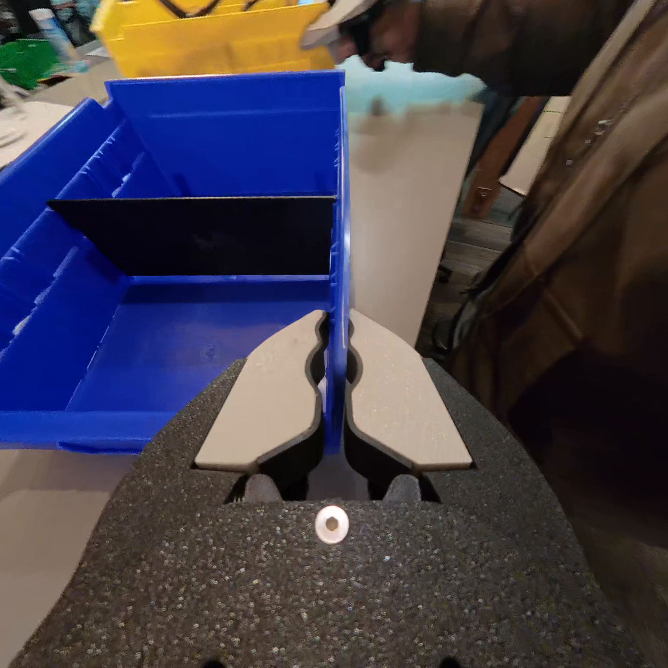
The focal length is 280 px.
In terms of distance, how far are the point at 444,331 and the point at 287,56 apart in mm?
859

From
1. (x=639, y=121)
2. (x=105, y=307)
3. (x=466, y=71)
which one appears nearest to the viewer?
(x=639, y=121)

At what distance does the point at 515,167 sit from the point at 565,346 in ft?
2.226

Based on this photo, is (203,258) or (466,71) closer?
(203,258)

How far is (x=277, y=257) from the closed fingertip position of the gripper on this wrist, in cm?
10.7

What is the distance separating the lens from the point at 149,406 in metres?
0.196

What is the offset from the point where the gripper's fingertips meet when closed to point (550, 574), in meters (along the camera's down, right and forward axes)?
(0.050, 0.037, -0.097)

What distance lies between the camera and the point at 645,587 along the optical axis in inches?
11.24

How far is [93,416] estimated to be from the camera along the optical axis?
0.430 feet

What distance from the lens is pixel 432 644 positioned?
0.038 metres

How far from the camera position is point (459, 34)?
0.364 m

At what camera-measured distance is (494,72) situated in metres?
0.386

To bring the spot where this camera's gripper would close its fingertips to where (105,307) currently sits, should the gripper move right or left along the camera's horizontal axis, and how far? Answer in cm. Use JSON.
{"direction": "left", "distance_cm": 18.6}

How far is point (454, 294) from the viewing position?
1.245 meters

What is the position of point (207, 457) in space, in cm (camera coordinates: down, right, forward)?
(2.9, -2.9, 6.5)

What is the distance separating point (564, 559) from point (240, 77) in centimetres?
33.9

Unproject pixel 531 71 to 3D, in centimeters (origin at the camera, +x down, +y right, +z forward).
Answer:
(-34.6, 26.0, 37.0)

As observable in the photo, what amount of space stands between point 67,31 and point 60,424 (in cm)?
483.5

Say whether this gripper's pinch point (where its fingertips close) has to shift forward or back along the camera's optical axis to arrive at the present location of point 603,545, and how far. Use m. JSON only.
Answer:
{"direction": "forward", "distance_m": 0.099}

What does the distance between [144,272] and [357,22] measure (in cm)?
41.2

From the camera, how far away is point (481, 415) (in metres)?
0.075

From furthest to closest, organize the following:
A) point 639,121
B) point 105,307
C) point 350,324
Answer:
point 105,307, point 639,121, point 350,324

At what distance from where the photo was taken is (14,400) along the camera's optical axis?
16.9cm

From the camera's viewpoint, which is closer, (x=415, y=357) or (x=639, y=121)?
(x=415, y=357)

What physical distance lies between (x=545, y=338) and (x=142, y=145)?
410 mm

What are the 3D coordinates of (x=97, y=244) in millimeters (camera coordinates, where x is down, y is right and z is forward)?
(-70, -185, 219)
